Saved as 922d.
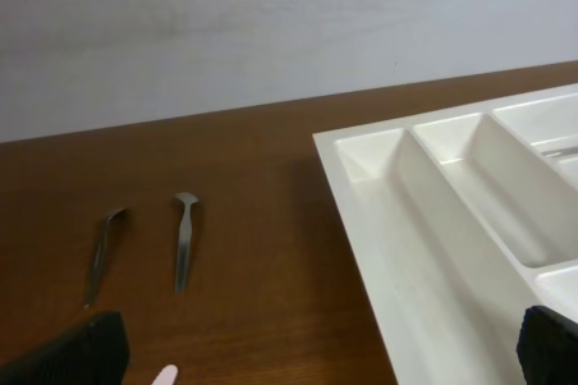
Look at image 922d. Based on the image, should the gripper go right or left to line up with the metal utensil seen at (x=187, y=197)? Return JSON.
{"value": "left"}
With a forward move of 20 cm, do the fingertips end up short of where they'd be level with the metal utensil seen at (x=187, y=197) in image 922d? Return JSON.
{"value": true}
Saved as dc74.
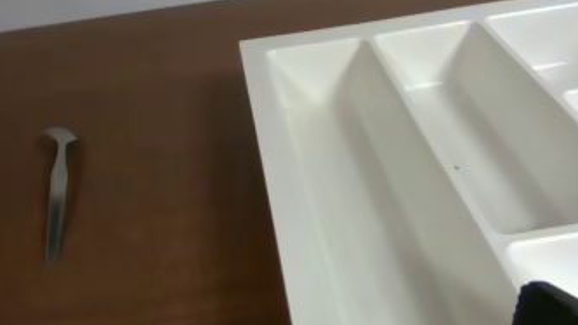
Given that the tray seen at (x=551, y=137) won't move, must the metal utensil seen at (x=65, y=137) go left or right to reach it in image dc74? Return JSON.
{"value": "right"}
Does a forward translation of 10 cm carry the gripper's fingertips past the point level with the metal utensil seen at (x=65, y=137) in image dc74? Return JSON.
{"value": false}
